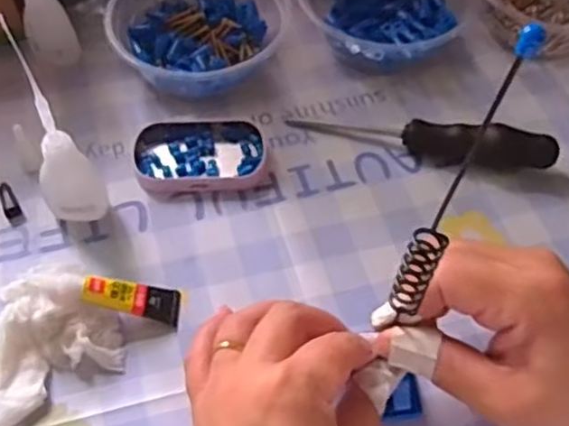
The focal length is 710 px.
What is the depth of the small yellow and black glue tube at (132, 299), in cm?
36.5
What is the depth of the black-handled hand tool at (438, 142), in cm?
42.8
